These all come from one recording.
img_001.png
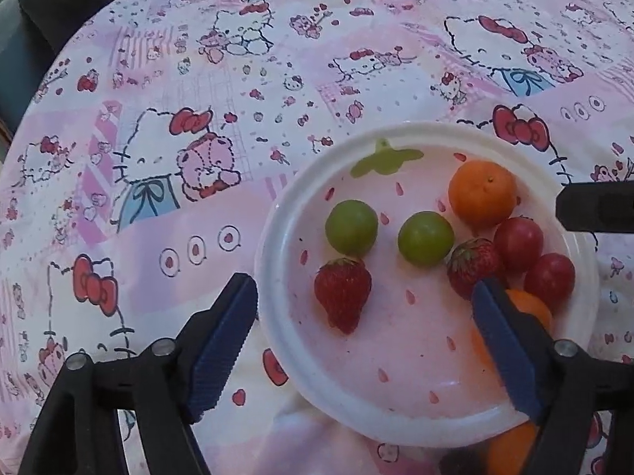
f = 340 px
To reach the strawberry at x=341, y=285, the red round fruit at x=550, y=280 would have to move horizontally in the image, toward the left.
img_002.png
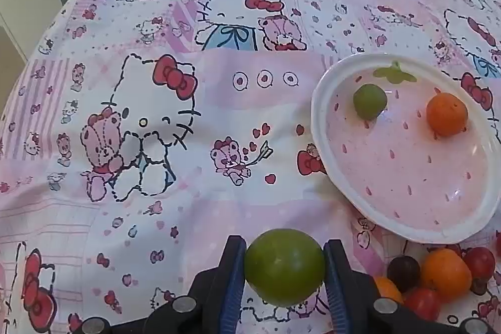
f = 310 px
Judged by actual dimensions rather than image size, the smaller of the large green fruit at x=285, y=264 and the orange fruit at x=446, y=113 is the large green fruit.
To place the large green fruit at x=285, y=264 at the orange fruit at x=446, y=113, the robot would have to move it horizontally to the right in the image.
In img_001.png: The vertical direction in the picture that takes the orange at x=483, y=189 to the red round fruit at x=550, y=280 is down.
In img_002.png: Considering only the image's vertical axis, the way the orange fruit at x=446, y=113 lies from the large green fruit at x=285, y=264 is up.
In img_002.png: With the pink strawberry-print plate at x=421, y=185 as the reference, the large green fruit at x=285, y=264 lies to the left in the picture.
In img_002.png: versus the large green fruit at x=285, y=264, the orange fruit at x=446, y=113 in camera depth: farther
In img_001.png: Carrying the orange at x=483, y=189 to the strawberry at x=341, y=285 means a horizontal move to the left in the frame.
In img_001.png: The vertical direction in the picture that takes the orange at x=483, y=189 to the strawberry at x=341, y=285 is down.
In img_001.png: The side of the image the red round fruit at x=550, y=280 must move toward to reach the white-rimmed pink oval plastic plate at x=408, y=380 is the left.
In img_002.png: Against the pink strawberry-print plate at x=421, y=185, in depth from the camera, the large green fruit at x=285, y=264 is closer.
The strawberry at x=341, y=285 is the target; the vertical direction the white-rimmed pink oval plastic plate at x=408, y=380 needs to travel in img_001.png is up.
